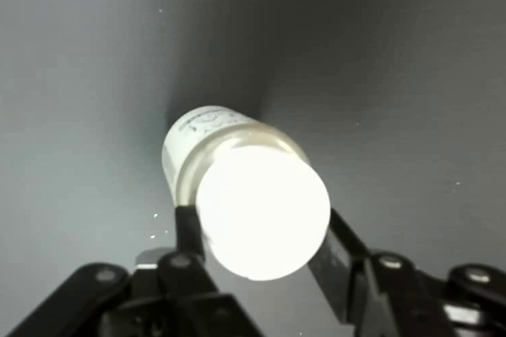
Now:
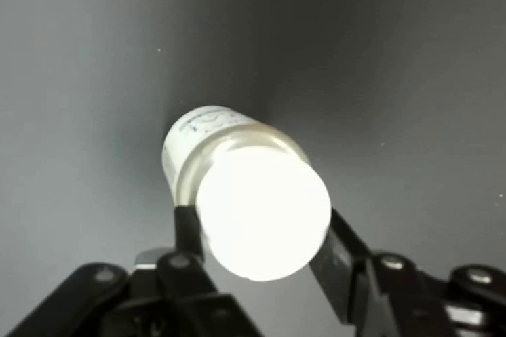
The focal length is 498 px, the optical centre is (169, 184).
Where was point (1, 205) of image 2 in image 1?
out of view
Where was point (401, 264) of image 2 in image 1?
on the gripper
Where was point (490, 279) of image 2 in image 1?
on the gripper
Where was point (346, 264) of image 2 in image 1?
on the gripper
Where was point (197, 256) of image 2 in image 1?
on the gripper
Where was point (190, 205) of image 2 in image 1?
on the gripper
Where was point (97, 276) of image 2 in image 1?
on the gripper
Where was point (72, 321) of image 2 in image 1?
on the gripper
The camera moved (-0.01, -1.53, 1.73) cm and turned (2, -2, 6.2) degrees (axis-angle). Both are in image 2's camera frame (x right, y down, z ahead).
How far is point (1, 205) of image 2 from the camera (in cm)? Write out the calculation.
Match in image 1: out of view, so can't triangulate
Estimated depth ≈ 26.5 cm
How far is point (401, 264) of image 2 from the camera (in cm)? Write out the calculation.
Match in image 1: it moves with the camera, so can't triangulate
Estimated depth ≈ 12.6 cm
